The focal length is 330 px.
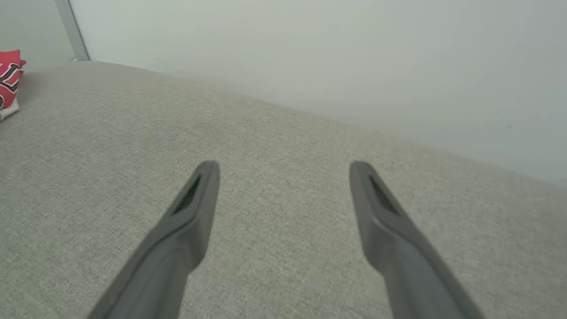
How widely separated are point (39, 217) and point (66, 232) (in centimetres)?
3.1

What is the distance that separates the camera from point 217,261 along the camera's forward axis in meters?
0.20

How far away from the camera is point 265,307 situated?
0.18 m

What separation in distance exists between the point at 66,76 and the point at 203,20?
0.26 metres

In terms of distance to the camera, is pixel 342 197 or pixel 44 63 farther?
pixel 44 63

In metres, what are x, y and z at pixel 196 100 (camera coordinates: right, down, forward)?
(-0.110, -0.075, 0.408)

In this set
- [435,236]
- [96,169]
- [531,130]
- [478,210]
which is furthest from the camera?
[531,130]

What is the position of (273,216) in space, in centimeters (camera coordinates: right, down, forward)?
(-0.8, 4.0, 23.3)

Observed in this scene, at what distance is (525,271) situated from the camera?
0.20 m

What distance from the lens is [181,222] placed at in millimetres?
81

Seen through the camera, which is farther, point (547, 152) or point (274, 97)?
point (274, 97)

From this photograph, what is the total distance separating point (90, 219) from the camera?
0.751ft

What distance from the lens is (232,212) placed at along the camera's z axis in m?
0.24

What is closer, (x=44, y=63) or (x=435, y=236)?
(x=435, y=236)

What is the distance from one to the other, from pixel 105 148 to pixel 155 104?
0.10 meters

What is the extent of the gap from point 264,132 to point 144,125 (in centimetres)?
12.6

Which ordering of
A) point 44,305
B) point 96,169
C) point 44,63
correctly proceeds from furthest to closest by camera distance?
point 44,63 > point 96,169 > point 44,305

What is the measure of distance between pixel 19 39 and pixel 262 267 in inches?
34.19

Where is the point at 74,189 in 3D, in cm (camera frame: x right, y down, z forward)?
(-16.6, 2.4, 25.5)

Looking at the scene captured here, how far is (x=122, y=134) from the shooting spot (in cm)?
32.2

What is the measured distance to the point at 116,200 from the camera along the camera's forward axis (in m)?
0.24

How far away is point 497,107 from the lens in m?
0.43

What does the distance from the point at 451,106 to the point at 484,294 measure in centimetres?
33.0
